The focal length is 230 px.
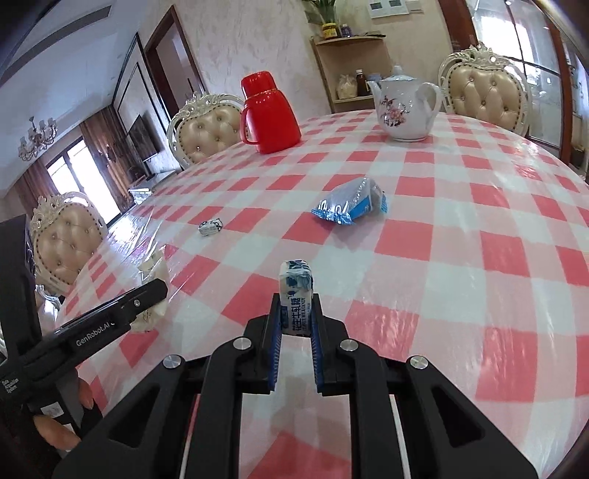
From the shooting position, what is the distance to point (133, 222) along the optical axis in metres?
0.547

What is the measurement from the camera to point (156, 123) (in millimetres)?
2315

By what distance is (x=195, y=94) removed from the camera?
107.3 centimetres

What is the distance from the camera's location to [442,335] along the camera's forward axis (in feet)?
0.417

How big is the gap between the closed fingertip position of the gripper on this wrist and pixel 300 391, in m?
0.063

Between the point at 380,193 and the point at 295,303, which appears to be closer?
the point at 295,303

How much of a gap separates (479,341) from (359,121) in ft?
2.374

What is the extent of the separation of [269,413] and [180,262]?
0.797 ft

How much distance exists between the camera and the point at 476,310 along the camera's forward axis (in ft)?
0.421

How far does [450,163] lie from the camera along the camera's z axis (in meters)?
0.300

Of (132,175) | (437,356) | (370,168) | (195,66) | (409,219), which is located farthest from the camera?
(132,175)

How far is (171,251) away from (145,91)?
307.9 centimetres

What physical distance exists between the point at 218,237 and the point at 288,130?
39.3cm

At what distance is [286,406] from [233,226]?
25.9cm

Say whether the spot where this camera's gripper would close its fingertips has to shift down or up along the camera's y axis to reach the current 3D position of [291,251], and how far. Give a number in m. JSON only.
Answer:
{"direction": "up", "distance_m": 0.030}

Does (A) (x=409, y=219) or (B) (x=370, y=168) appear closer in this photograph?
(A) (x=409, y=219)

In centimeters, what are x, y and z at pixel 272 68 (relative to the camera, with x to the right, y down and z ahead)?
(-13.2, -103.7, 103.2)

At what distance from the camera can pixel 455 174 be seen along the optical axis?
0.272 m

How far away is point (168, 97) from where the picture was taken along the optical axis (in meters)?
1.887

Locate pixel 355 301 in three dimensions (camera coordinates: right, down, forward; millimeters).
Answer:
(49, 46, 175)

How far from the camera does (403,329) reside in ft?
0.469

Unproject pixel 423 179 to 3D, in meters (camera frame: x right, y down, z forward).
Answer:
(0.187, -0.096, 0.285)

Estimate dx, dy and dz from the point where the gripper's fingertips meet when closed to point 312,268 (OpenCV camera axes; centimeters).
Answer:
(1.5, -1.4, 9.0)

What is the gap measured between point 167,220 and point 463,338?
539mm

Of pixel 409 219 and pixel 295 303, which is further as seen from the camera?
pixel 409 219

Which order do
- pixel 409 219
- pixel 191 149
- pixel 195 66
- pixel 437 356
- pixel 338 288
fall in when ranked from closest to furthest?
pixel 437 356 → pixel 338 288 → pixel 409 219 → pixel 191 149 → pixel 195 66

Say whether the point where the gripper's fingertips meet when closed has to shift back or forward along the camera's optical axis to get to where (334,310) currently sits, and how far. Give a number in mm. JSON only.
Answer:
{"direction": "forward", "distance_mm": 46}
